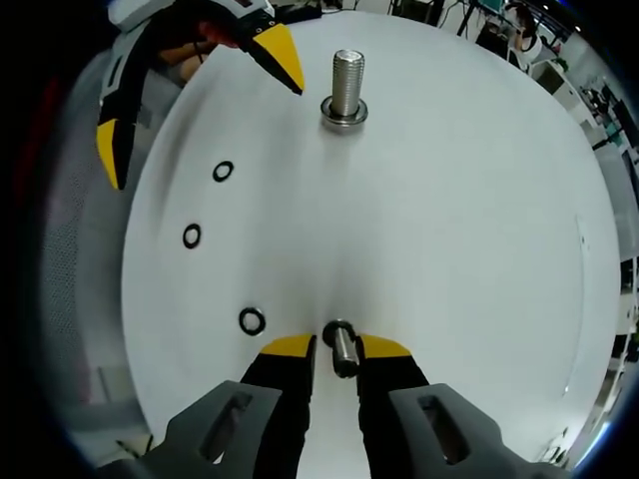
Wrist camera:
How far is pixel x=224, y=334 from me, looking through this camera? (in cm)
About 12.3 cm.
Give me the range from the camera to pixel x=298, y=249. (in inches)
About 5.3 in.
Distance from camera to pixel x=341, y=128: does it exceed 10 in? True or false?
False.
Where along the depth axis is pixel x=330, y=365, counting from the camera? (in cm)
About 12.0 cm.
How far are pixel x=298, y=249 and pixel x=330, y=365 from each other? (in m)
About 0.078 m.
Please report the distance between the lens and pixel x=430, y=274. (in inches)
About 5.1 in.
